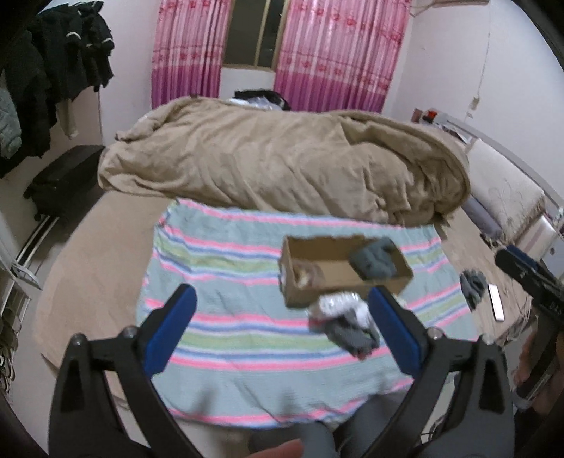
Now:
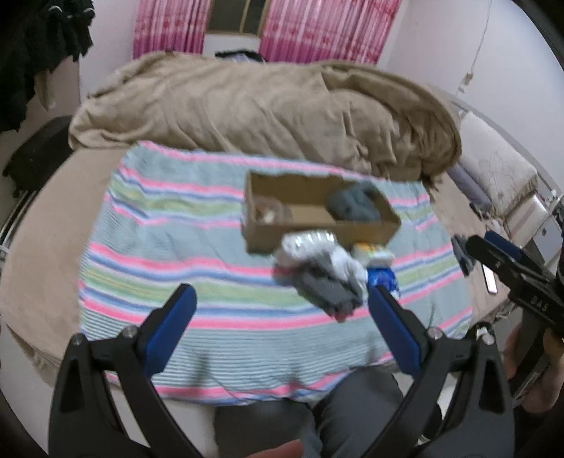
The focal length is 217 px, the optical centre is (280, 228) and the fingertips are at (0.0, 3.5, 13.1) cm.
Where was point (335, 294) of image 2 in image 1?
[358, 340]
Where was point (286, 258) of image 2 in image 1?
[320, 314]
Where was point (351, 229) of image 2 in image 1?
[372, 287]
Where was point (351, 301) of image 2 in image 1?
[370, 345]
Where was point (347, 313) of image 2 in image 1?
[367, 353]
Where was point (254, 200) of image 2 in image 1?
[292, 264]
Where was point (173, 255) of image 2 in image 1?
[224, 310]
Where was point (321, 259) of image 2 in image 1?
[348, 314]
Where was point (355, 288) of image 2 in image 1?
[374, 334]
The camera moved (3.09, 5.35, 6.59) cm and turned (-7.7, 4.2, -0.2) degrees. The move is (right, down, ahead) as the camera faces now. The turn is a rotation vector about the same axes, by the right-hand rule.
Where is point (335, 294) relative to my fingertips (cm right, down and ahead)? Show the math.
Same point in image 1: (358, 340)
Lens distortion: too large to triangulate
Estimated depth ≈ 25.3 cm
Right of the camera ≈ 6.7 cm
Down from the camera ≈ 8.1 cm
From the fingertips = (right, down, depth) - fingertips = (6.7, 8.1, 25.3) - (0.0, 3.5, 13.1) = (6.7, 4.6, 12.2) cm
Between the fingers? no
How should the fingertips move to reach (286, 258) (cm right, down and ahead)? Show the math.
Same point in image 1: (320, 314)
Lens distortion: too large to triangulate
Estimated depth ≈ 27.1 cm
Right of the camera = (x - centre x) × depth / focal length = (286 - 280) × 27.1 / 217 = 0.7 cm
Down from the camera = (y - centre y) × depth / focal length = (258 - 228) × 27.1 / 217 = 3.7 cm
From the fingertips = (right, down, depth) - fingertips = (0.7, 3.7, 27.1) - (0.0, 3.5, 13.1) = (0.7, 0.2, 14.0) cm
Between the fingers? no
